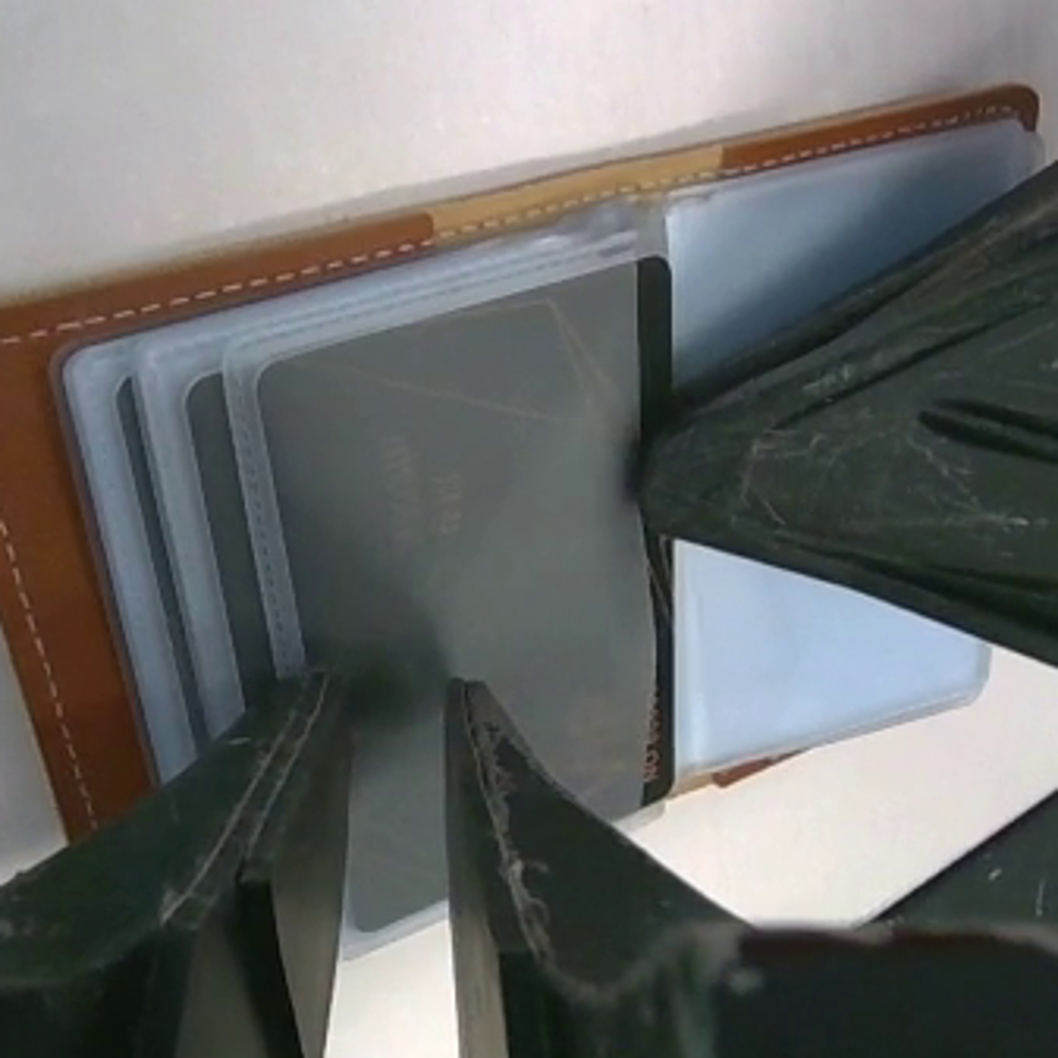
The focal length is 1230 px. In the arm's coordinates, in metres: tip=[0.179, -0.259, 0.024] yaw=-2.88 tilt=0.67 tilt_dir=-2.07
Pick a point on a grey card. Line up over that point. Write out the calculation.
Grey card: at (463, 513)
Spot straight below the gripper: (371, 676)
Gap right in the image ≈ 0.011 m
Gap up in the image ≈ 0.020 m
Image right, in the arm's axes = (cos(yaw), sin(yaw)) = (cos(-2.88), sin(-2.88)) = (-0.966, -0.259)
Image up, in the arm's axes = (-sin(yaw), cos(yaw)) = (0.259, -0.966)
Move = gap right × image right + gap up × image up = 0.011 × (-0.966, -0.259) + 0.020 × (0.259, -0.966) = (-0.005, -0.022) m
Target = tip + move = (0.179, -0.259) + (-0.005, -0.022) = (0.174, -0.281) m
Length of the move = √((-0.005)² + (-0.022)²) = 0.023 m
Lined up to begin with (within 0.02 m)? 0.023 ≥ 0.02, so no
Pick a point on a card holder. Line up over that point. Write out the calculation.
Card holder: at (4, 547)
Spot straight below the gripper: (371, 676)
Gap right in the image ≈ -0.040 m
Gap up in the image ≈ 0.023 m
Image right, in the arm's axes = (cos(yaw), sin(yaw)) = (cos(-2.88), sin(-2.88)) = (-0.966, -0.259)
Image up, in the arm's axes = (-sin(yaw), cos(yaw)) = (0.259, -0.966)
Move = gap right × image right + gap up × image up = -0.040 × (-0.966, -0.259) + 0.023 × (0.259, -0.966) = (0.045, -0.012) m
Target = tip + move = (0.179, -0.259) + (0.045, -0.012) = (0.224, -0.271) m
Length of the move = √(0.045² + (-0.012)²) = 0.047 m
Lined up to begin with (within 0.02 m)? 0.047 ≥ 0.02, so no
